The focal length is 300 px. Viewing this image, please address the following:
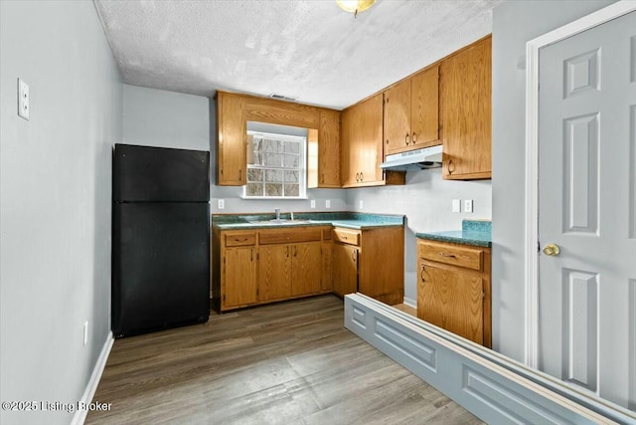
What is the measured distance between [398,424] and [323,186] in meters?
2.94

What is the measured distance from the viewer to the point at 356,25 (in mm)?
2135

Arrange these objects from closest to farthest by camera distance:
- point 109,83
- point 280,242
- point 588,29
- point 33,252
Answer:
point 33,252
point 588,29
point 109,83
point 280,242

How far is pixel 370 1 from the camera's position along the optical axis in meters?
1.63

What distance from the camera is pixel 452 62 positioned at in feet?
8.41

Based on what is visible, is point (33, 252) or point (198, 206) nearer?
point (33, 252)

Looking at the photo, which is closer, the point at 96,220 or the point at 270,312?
the point at 96,220

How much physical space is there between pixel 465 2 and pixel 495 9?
0.26m

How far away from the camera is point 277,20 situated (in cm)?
208

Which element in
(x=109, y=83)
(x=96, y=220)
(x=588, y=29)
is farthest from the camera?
(x=109, y=83)

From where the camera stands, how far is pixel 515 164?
6.41ft

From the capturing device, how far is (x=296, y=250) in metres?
3.50

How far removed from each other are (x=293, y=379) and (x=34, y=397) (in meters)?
1.31

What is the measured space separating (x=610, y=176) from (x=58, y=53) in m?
2.67

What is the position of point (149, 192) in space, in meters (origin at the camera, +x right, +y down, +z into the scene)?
(-1.49, -0.18, 2.62)

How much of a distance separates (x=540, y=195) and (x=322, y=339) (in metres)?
1.90

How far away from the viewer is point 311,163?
4160 mm

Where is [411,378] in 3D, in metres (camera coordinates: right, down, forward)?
(0.61, 1.08, 1.93)

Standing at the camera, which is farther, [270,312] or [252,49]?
[270,312]

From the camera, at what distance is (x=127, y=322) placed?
2.54m

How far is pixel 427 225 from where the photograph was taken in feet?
10.6

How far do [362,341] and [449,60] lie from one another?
8.32 ft

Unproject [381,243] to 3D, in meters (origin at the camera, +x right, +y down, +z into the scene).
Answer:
(0.73, 0.36, 3.43)
